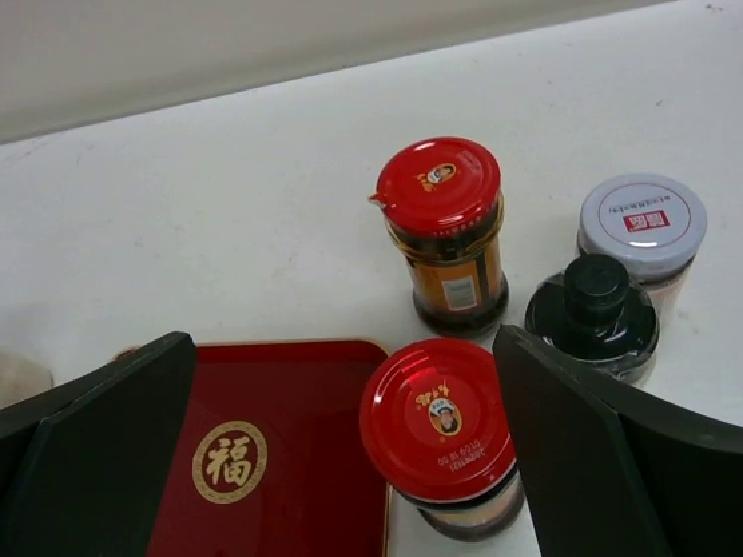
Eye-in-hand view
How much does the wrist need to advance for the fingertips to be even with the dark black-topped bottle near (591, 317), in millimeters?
46 millimeters
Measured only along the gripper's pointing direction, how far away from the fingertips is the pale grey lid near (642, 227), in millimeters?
113 millimeters
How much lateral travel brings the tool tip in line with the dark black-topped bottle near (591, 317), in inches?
Right by 4.0 inches
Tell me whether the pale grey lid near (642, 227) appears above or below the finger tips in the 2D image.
Above
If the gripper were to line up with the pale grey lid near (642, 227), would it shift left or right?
Right
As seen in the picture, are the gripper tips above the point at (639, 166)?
No
